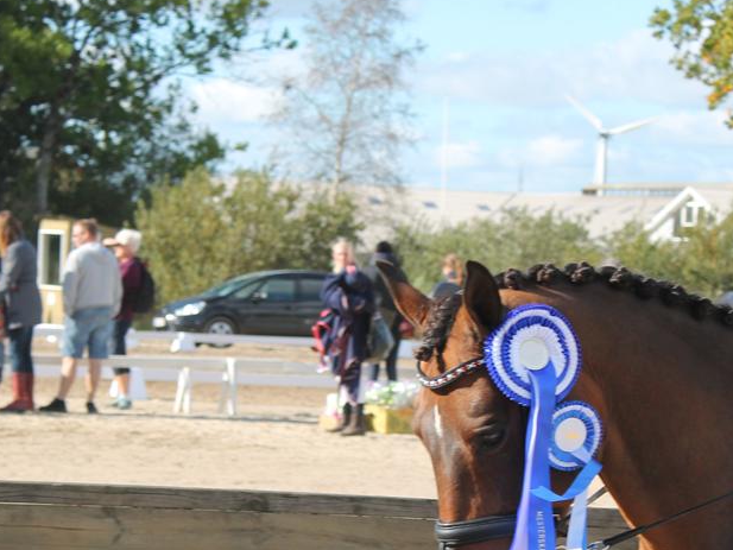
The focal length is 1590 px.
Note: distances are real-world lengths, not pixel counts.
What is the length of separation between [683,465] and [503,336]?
0.58 meters

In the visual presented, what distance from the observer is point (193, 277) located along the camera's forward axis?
40.9 m

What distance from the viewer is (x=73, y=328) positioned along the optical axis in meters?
17.2

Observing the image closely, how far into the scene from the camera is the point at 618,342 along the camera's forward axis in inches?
149

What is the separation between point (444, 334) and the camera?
3.69 metres

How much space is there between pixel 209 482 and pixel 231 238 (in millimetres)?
29130

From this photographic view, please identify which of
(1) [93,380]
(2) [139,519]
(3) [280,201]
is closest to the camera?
(2) [139,519]

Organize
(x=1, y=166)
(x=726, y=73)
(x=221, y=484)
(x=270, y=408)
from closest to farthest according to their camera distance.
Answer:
(x=221, y=484)
(x=270, y=408)
(x=726, y=73)
(x=1, y=166)

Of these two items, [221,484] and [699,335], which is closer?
[699,335]

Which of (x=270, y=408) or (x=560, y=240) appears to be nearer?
(x=270, y=408)

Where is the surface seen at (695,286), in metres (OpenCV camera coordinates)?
(7.51, 0.28, 36.56)

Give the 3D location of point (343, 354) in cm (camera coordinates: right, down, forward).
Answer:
(-24, 85, 1706)

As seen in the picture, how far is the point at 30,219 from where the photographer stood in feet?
165

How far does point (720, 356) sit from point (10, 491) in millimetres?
2294

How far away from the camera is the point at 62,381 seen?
17434 millimetres

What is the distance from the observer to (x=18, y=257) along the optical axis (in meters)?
16.4

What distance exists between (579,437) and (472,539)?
35 cm

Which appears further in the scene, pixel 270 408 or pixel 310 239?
pixel 310 239

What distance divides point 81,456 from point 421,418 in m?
10.7

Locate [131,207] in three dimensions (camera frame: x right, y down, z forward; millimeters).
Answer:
(-8077, -2323, 54617)

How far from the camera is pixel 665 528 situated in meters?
3.75

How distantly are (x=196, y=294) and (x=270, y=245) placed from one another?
285cm

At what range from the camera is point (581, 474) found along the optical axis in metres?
3.64
